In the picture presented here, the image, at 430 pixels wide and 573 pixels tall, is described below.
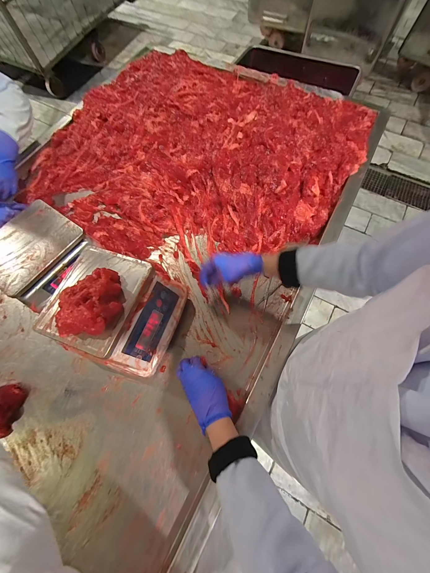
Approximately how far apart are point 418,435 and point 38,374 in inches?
27.70

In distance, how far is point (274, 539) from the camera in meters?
0.265

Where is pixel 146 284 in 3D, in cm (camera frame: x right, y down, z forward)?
(-14.7, -0.4, 48.6)

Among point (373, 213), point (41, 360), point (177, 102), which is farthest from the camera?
point (373, 213)

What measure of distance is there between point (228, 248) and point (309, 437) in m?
0.481

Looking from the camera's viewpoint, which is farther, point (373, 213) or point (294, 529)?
point (373, 213)

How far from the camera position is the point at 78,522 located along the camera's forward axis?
1.410 ft

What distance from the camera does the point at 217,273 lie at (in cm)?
50.7

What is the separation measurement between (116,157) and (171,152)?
0.188 metres

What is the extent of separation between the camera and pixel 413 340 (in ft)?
0.528

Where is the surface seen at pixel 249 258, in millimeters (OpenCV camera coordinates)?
(73, -59, 477)

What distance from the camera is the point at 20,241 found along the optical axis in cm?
56.6

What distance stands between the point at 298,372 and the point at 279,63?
1.784 m

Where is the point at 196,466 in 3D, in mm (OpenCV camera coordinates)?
(-37, 360, 455)

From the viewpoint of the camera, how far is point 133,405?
0.513 metres

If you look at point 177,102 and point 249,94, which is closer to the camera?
point 177,102

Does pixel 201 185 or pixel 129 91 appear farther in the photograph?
pixel 129 91

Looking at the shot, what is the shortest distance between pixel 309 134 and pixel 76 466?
1.044 m

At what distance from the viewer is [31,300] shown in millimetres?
556

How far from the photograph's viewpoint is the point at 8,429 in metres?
0.509

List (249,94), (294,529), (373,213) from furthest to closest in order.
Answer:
(373,213) → (249,94) → (294,529)

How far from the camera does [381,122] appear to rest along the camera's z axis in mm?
751

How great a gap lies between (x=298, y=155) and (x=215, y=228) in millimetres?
328
